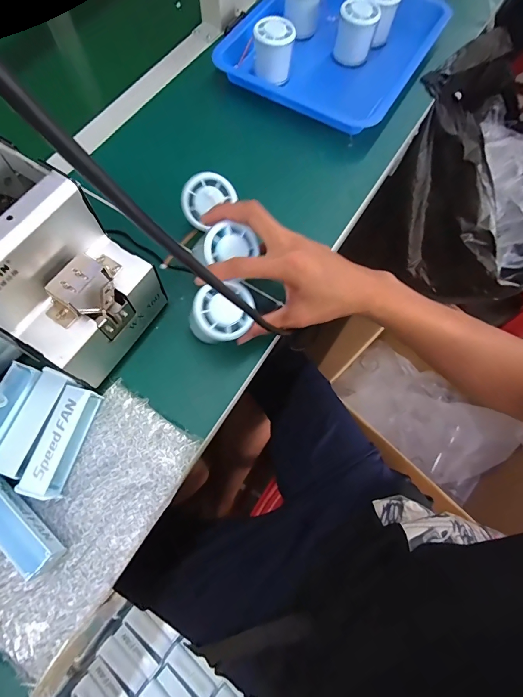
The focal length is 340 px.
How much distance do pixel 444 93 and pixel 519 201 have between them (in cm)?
24.9

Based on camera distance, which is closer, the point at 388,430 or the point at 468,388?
the point at 468,388

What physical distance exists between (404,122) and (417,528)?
547 millimetres

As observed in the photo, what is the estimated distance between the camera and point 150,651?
0.628 metres

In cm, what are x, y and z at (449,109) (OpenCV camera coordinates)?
(28.2, -36.0, 53.1)

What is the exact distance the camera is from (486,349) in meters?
0.361

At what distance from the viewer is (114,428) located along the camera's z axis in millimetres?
342

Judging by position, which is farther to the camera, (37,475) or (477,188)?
(477,188)

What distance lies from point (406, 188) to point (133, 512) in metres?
0.651

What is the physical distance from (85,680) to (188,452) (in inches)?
24.50

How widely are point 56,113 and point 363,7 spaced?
82.3 centimetres

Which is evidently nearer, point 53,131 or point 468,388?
point 53,131

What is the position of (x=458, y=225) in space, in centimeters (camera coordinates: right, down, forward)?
(34.1, -21.3, 61.0)

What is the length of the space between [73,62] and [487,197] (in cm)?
98.4

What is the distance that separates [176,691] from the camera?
610mm

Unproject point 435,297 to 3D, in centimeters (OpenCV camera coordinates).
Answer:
(36.9, -10.7, 74.2)

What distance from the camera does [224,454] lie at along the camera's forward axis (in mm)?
803

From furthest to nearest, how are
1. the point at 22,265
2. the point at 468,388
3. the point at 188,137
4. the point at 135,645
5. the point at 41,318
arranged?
the point at 135,645 > the point at 188,137 > the point at 468,388 > the point at 41,318 > the point at 22,265

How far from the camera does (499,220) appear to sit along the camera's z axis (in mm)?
683

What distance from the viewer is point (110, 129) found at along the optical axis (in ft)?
1.661

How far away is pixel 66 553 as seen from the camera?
0.302 metres

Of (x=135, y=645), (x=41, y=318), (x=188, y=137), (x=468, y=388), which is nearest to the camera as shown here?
(x=41, y=318)

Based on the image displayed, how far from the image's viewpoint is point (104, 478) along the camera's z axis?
32.3 centimetres
